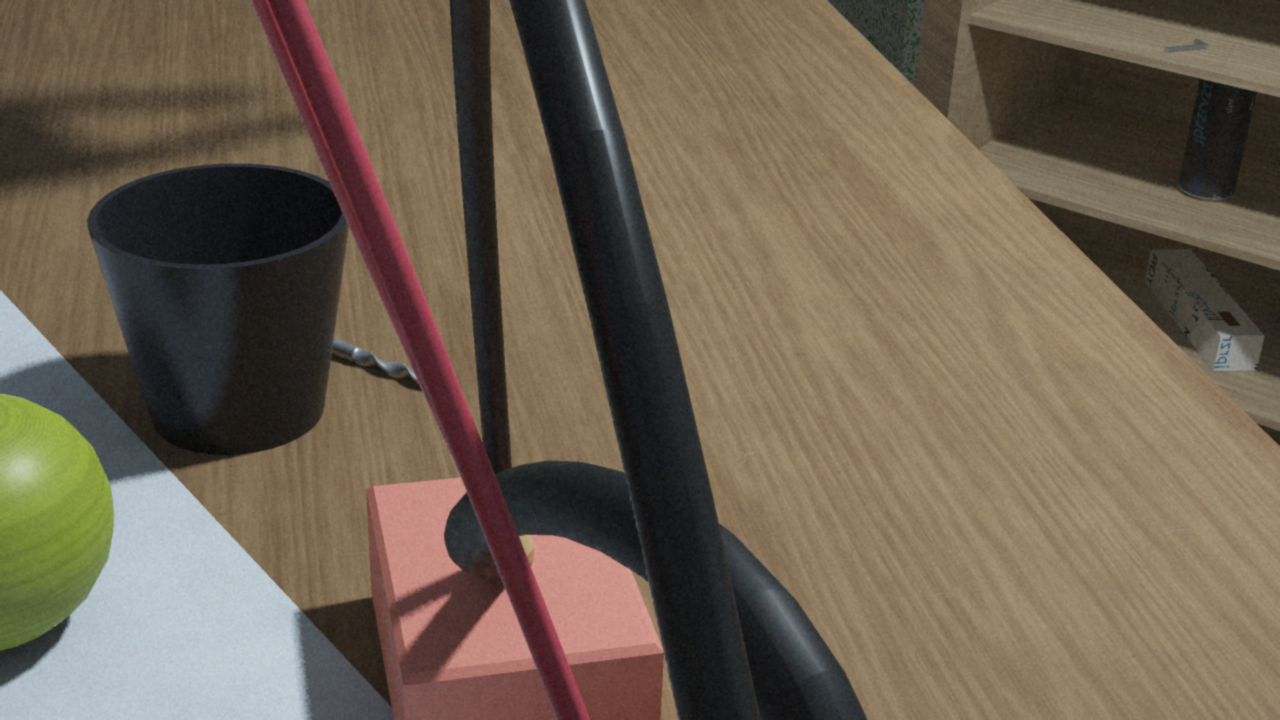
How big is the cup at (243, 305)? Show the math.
Physical size ≈ 10.6 cm
Edges: (197, 166), (289, 442)
Apparent size = √((289 − 197)² + (442 − 166)²) = 291 px
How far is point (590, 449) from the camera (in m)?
0.608
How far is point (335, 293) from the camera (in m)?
0.592
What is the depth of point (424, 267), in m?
0.731
